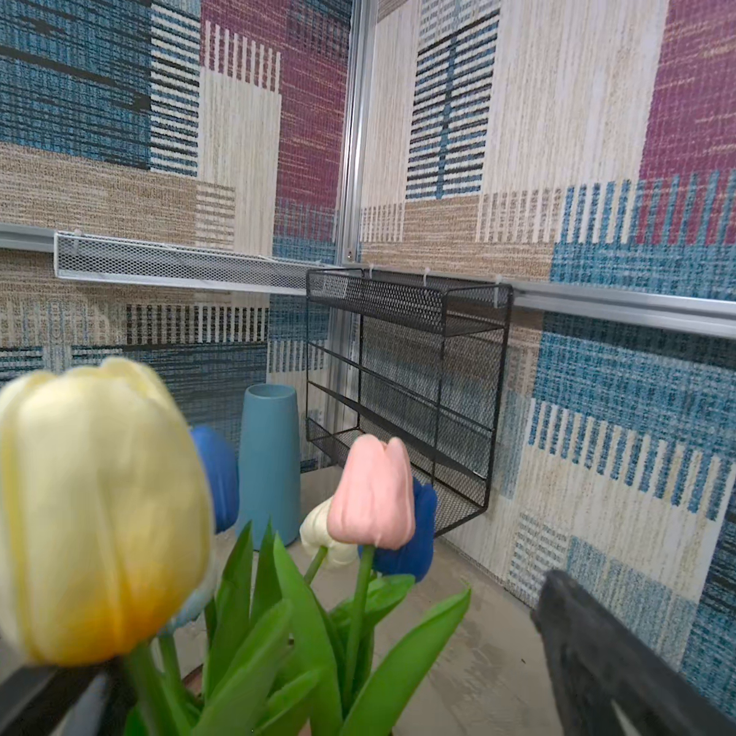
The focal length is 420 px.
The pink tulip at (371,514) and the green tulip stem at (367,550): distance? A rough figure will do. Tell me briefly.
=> Best guess: 0.02 m.
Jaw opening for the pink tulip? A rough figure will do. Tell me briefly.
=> The pink tulip: about 0.03 m.
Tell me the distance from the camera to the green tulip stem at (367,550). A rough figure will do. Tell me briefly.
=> Roughly 0.17 m from the viewpoint.
